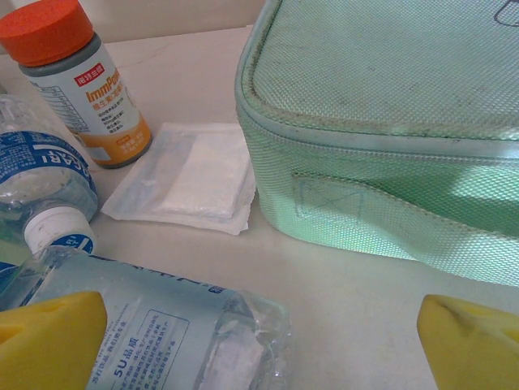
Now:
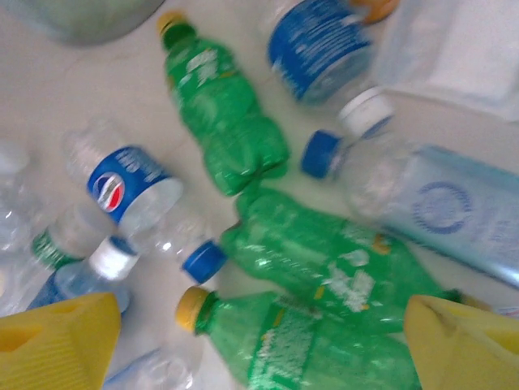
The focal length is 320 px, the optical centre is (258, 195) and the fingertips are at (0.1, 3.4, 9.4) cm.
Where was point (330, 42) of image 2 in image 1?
[3, 163]
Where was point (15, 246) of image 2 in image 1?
out of view
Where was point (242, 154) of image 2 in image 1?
out of view
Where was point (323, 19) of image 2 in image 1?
[7, 147]
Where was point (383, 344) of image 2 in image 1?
out of view
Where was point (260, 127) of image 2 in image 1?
out of view
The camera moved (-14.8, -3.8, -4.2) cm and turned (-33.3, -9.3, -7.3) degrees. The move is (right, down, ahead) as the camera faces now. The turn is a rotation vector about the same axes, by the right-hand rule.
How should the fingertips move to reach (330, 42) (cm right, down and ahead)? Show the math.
In image 1: (3, 163)
Lens distortion: small
Without the rotation = (3, 163) rotated by (33.3, 9.3, 7.3) degrees = (41, -84)
Shift in x = 41 - 330 = -289 px
Pixels from centre = 41 - 258 = -217 px
Depth = (focal length × move right - pixels from centre × move ahead) / shift = (320 × (-14.8) - (-217) × (-4.2)) / (-289) = (-4736 - 911.4) / (-289) = -5647.4 / (-289) = 19.5 cm
Right of the camera = (x - centre x) × depth / focal length = (330 - 258) × 19.5 / 320 = 4.4 cm
Down from the camera = (y - centre y) × depth / focal length = (42 - 195) × 19.5 / 320 = -9.3 cm
Offset = (right, down, depth) - fingertips = (4.4, -9.3, 19.5) - (0.1, 3.4, 9.4) = (4.3, -12.7, 10.1) cm
If I closed now, would that point be between the fingertips? no
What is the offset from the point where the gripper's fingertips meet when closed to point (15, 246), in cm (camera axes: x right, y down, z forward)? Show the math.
In image 1: out of view, so can't triangulate
Depth ≈ 26.1 cm
Right of the camera ≈ -20.1 cm
Down from the camera ≈ 4.3 cm
Offset = (right, down, depth) - fingertips = (-20.1, 4.3, 26.1) - (0.1, 3.4, 9.4) = (-20.2, 0.9, 16.7) cm
If I closed now, would that point be between the fingertips? no
